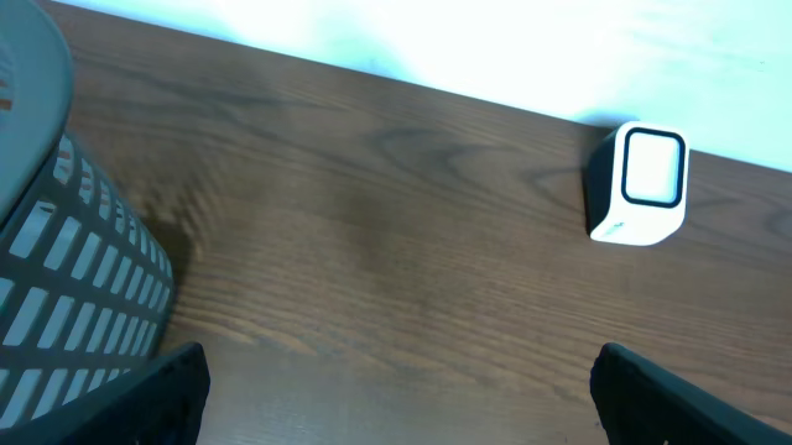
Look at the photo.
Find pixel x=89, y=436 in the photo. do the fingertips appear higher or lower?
Higher.
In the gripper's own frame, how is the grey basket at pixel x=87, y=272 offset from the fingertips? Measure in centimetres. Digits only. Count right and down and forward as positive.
[-17.7, 5.3, 11.9]
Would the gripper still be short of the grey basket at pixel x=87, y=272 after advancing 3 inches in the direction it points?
Yes.
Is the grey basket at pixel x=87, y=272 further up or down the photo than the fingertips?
Up.
